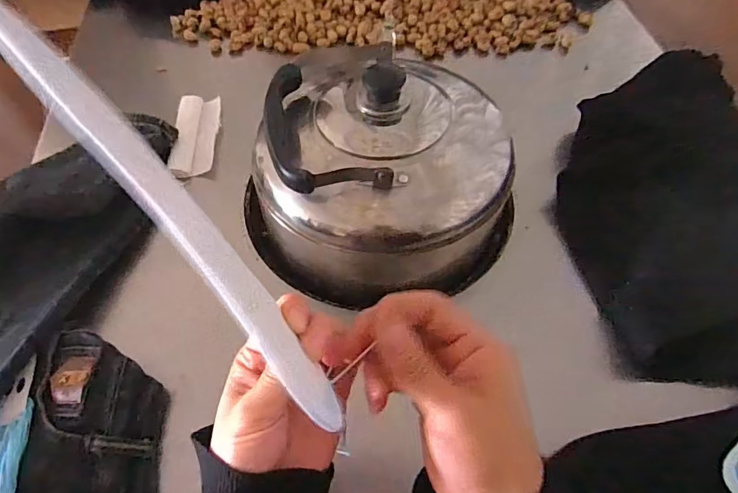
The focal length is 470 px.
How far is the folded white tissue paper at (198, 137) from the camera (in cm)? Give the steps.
Opposite edges: (202, 98), (187, 179)
True size: about 10.5 cm
Apparent size = sqrt((202 - 187)^2 + (179 - 98)^2) = 82 px
Depth = focal length * true size / apparent size = 470 * 10.5 / 82 = 60.2 cm
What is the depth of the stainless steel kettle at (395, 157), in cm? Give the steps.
Opposite edges: (251, 173), (514, 173)
True size: about 26.3 cm
Apparent size = 514 - 251 = 263 px
Depth = focal length * true size / apparent size = 470 * 26.3 / 263 = 47.0 cm
